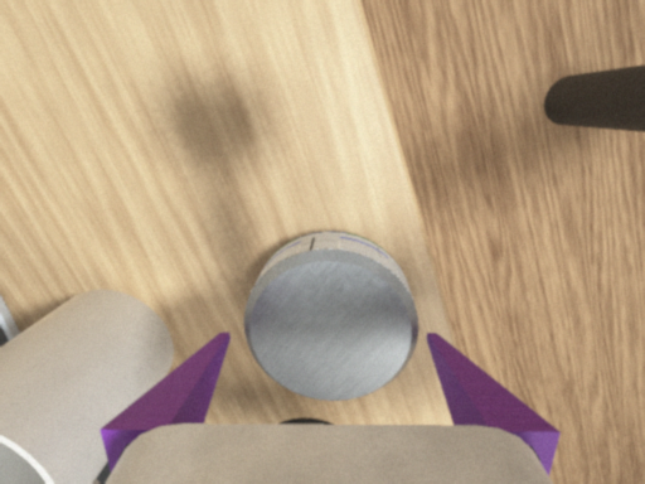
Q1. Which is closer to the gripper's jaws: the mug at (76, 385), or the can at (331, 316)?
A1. the can

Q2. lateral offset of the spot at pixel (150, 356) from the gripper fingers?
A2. left by 0.097 metres

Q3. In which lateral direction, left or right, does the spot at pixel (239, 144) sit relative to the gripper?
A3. left

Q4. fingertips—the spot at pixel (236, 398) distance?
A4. 0.094 metres

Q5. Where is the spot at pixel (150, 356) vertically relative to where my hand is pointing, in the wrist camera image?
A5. down by 0.019 metres

